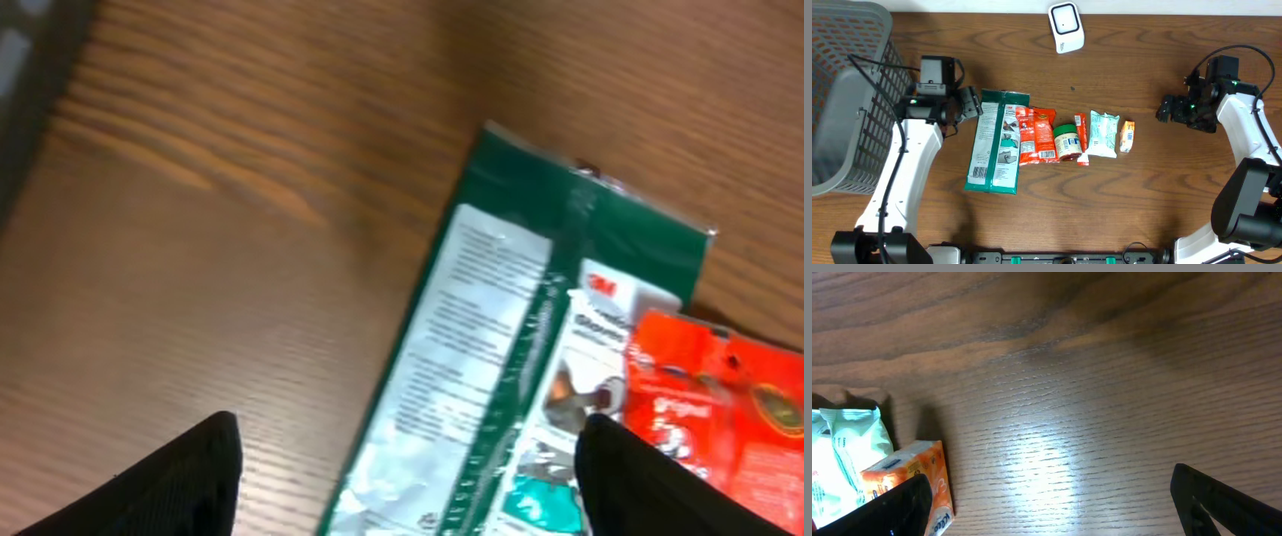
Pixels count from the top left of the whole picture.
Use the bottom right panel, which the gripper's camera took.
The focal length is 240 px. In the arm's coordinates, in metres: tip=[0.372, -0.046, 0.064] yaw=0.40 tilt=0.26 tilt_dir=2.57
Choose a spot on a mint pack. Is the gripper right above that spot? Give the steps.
Mint pack: pixel (842, 455)
Spot straight below the gripper: (1061, 430)
Error right in the picture ≈ -0.159 m
Error up in the picture ≈ -0.021 m
Picture right, in the arm's axes = (cos(yaw), sin(yaw)) = (cos(0.40), sin(0.40)) = (0.921, 0.389)
Picture up, in the arm's axes = (-sin(yaw), cos(yaw)) = (-0.389, 0.921)
Move = error right × picture right + error up × picture up = -0.159 × (0.921, 0.389) + (-0.021) × (-0.389, 0.921) = (-0.138, -0.081) m
Target = tip + move = (0.372, -0.046) + (-0.138, -0.081) = (0.234, -0.127) m
Distance to move = √((-0.138)² + (-0.081)²) = 0.160 m
Lined up (within 0.02 m)? 0.160 ≥ 0.02, so no
